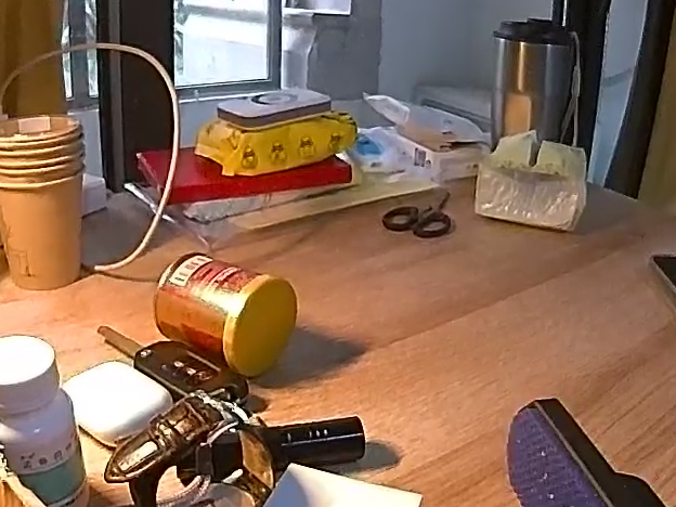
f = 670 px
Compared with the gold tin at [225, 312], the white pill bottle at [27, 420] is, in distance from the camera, closer.
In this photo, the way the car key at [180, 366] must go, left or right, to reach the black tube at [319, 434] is right.
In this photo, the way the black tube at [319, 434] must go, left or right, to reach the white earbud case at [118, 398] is left.
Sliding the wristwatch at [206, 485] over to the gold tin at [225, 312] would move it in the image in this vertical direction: up.
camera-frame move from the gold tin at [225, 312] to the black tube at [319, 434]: 0.044 m to the right, 0.048 m down and 0.056 m back
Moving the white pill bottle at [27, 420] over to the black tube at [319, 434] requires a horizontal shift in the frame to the right.
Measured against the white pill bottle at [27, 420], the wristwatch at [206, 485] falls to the right in the image.
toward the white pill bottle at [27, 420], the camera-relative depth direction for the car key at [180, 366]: closer
